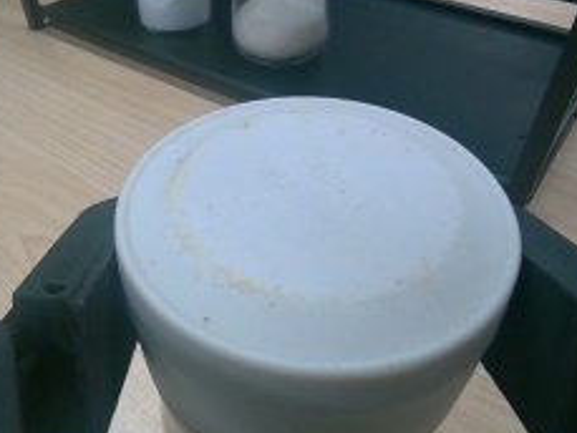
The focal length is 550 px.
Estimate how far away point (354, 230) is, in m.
0.078
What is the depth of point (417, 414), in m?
0.071
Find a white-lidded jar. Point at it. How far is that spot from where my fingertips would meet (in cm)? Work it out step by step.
Where the fingertips would meet: pixel (297, 228), depth ~ 11.2 cm
White-lidded jar: pixel (318, 242), depth ~ 7.6 cm
Forward = object depth - fingertip depth = 7.6 - 11.2 = -3.6 cm
Right of the fingertips ~ 0.0 cm
Down from the fingertips ~ 0.0 cm
Distance = sqrt(forward**2 + right**2 + down**2) = sqrt((-3.6)**2 + 0.0**2 + 0.0**2) = 3.6 cm
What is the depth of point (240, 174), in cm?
8.7
